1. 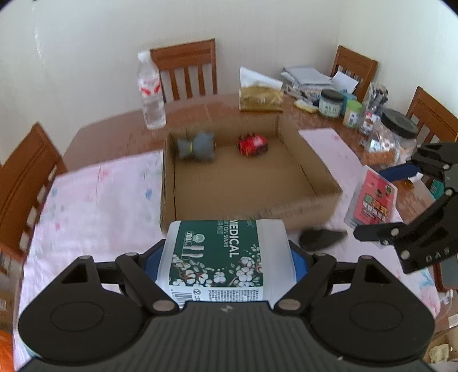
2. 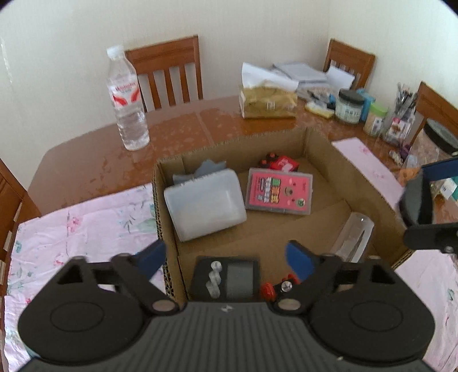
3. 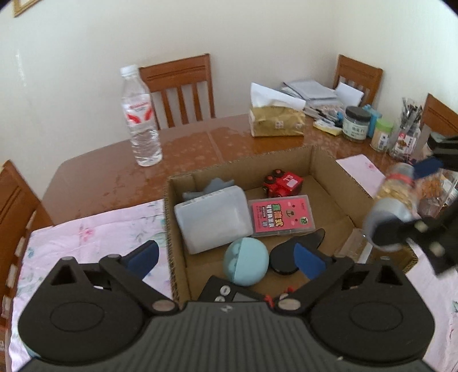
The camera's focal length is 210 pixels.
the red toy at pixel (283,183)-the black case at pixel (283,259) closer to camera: The black case
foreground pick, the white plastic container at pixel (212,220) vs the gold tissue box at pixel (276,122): The white plastic container
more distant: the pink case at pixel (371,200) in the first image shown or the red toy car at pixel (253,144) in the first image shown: The red toy car
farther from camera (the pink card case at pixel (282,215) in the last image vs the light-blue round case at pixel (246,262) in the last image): The pink card case
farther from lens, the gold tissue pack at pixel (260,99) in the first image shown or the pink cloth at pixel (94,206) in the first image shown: The gold tissue pack
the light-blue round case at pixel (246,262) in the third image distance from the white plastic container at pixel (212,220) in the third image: 6.2cm
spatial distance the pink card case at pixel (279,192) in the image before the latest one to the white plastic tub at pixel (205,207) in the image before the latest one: 10.2cm
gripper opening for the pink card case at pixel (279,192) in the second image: 5.4cm
